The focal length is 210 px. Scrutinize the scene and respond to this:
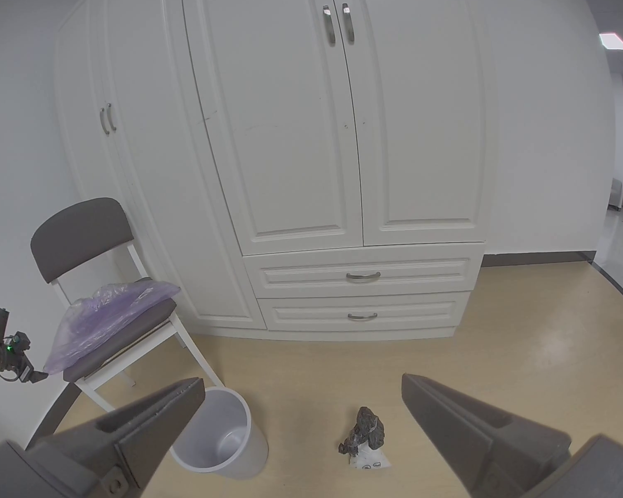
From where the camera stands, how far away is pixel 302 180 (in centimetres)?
57.8

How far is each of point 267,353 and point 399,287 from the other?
60.3cm

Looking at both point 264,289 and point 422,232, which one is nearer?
point 422,232

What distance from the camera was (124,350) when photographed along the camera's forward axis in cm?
41.3

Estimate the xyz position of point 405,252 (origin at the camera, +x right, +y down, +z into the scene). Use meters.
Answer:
(0.287, 0.008, 0.627)

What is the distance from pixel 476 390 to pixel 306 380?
0.625 meters

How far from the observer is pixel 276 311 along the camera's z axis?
0.812 metres

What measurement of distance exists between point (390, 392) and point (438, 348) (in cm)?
28.6

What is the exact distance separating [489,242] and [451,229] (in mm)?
863

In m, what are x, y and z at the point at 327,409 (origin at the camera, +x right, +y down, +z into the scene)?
(0.062, 0.528, 0.596)

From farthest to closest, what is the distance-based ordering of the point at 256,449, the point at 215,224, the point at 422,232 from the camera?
the point at 215,224, the point at 422,232, the point at 256,449

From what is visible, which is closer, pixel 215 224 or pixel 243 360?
pixel 215 224

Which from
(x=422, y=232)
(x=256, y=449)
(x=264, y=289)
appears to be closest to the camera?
(x=256, y=449)

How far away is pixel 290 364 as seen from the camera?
780mm

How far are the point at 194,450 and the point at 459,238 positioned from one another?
986mm

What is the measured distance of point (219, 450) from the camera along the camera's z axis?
464 millimetres

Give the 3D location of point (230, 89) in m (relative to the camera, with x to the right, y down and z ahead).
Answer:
(-0.205, -0.430, 0.480)

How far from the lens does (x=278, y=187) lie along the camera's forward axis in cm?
59.4

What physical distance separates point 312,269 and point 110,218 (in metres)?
0.770

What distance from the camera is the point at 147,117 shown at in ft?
1.696

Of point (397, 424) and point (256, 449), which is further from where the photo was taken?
point (397, 424)

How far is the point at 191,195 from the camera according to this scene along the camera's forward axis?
62.7cm

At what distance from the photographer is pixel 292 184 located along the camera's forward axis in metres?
0.587
